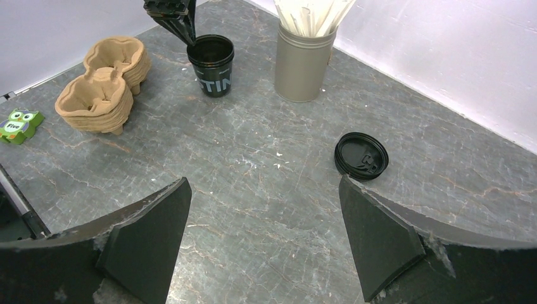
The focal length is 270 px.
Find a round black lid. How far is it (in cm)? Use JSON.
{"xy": [360, 156], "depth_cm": 49.1}
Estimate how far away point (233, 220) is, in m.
0.44
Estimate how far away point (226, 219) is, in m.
0.44
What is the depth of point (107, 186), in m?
0.46
